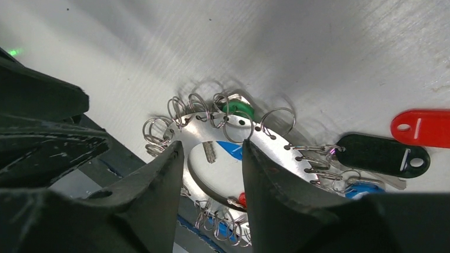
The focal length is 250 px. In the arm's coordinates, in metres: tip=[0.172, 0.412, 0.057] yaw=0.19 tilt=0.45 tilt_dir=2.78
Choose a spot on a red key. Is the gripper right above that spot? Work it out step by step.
Red key: at (422, 127)
Where the gripper would land: (228, 117)
Error right in the image ≈ 0.105 m
Error up in the image ≈ 0.017 m, after correcting for the viewing angle (in raw pixels, the point is below the landing spot)
Image right, in the arm's axes = (cos(yaw), sin(yaw)) = (cos(0.19), sin(0.19)) = (0.982, 0.189)
Image up, in the arm's axes = (-sin(yaw), cos(yaw)) = (-0.189, 0.982)
Move = error right · image right + error up · image up = 0.105 · (0.982, 0.189) + 0.017 · (-0.189, 0.982) = (0.100, 0.037) m
Goal = tip + move = (0.172, 0.412) + (0.100, 0.037) = (0.272, 0.449) m
Length of the move = √(0.100² + 0.037²) = 0.107 m
Lined up (within 0.02 m)? 0.107 ≥ 0.02, so no
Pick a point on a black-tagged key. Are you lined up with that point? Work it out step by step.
Black-tagged key: at (376, 154)
Where the gripper would land: (228, 117)
Error right in the image ≈ 0.091 m
Error up in the image ≈ -0.006 m
Image right, in the arm's axes = (cos(yaw), sin(yaw)) = (cos(0.19), sin(0.19)) = (0.982, 0.189)
Image up, in the arm's axes = (-sin(yaw), cos(yaw)) = (-0.189, 0.982)
Move = error right · image right + error up · image up = 0.091 · (0.982, 0.189) + (-0.006) · (-0.189, 0.982) = (0.090, 0.011) m
Goal = tip + move = (0.172, 0.412) + (0.090, 0.011) = (0.262, 0.423) m
Length of the move = √(0.090² + 0.011²) = 0.091 m
Lined up (within 0.02 m)? 0.091 ≥ 0.02, so no
